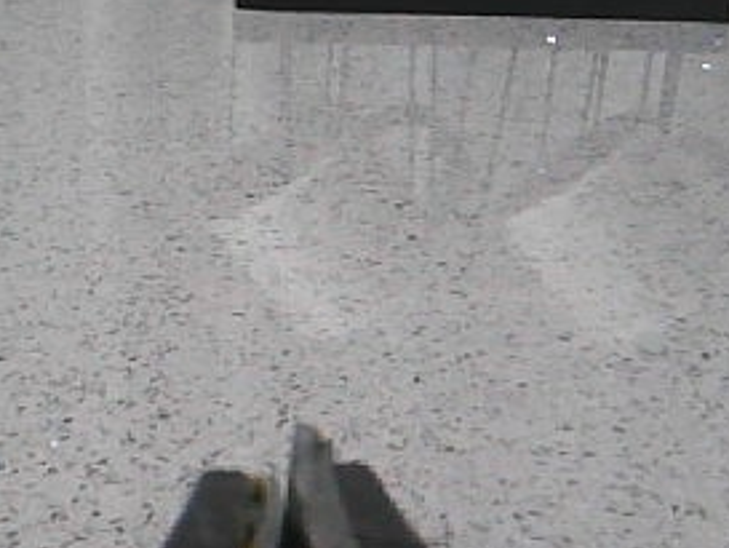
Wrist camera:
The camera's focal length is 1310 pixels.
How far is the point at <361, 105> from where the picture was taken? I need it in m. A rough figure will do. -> I'd estimate 0.47 meters.
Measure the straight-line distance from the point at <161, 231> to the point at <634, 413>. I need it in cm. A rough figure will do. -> ~14 centimeters
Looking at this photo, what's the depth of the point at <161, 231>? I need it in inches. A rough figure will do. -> The depth is 14 inches.
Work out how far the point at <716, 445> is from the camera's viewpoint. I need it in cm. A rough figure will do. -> Somewhere near 29 centimeters.
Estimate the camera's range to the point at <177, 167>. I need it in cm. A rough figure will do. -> Its depth is about 41 centimeters.
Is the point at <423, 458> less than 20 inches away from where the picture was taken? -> Yes
